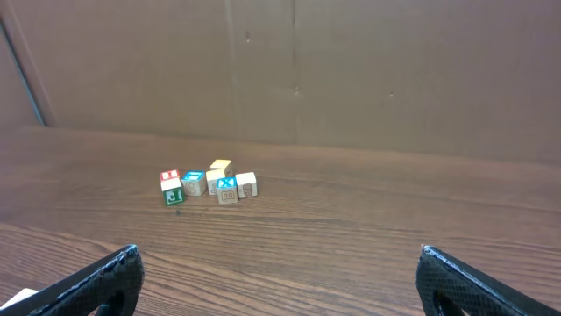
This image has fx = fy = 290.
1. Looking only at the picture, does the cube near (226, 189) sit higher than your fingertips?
yes
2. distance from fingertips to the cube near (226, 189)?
around 0.354 metres
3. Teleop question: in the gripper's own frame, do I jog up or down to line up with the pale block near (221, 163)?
down
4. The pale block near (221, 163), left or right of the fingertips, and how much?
left 0.105 metres
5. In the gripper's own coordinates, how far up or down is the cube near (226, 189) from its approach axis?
down 0.157 metres
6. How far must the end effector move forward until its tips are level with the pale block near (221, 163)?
around 0.389 metres
